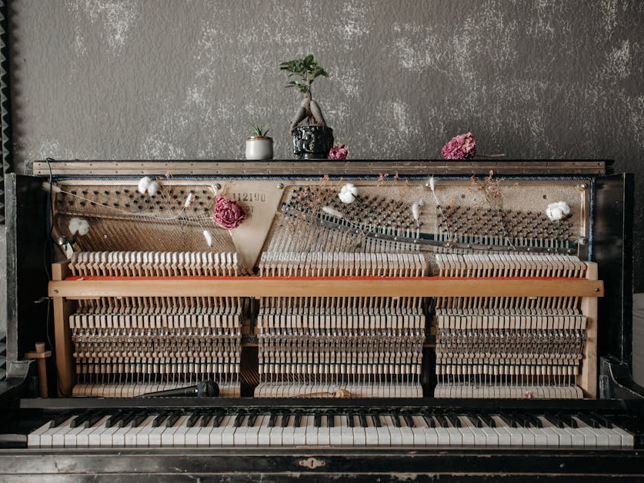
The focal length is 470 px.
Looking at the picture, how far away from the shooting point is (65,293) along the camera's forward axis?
2.48m

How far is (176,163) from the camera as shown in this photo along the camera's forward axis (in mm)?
2577

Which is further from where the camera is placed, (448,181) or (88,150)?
(88,150)

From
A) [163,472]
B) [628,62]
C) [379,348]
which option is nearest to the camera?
[163,472]

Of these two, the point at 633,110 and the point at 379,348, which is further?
the point at 633,110

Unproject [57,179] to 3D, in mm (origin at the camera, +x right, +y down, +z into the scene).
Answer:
(-1469, -344, 2616)

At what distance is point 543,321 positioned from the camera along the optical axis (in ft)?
8.22

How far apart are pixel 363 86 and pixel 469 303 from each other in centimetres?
176

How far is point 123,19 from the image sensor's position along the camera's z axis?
341 centimetres

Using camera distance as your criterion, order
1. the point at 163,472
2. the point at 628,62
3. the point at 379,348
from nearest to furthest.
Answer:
the point at 163,472
the point at 379,348
the point at 628,62

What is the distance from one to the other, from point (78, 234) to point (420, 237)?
1.92m

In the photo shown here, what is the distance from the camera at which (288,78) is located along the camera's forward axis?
340 cm

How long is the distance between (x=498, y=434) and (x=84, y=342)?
214 centimetres

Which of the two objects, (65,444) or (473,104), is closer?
(65,444)

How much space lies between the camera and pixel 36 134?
3.47m

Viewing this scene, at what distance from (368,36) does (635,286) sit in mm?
2678

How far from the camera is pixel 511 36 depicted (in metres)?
3.36

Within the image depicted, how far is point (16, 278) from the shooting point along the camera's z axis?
2.36m

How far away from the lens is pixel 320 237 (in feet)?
8.67

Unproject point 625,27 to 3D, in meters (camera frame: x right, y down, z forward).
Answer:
(2.16, -1.52, 3.34)

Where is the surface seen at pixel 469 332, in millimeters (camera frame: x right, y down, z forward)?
(793, 489, 2529)

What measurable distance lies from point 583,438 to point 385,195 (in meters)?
1.48

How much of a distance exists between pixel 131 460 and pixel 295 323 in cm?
98
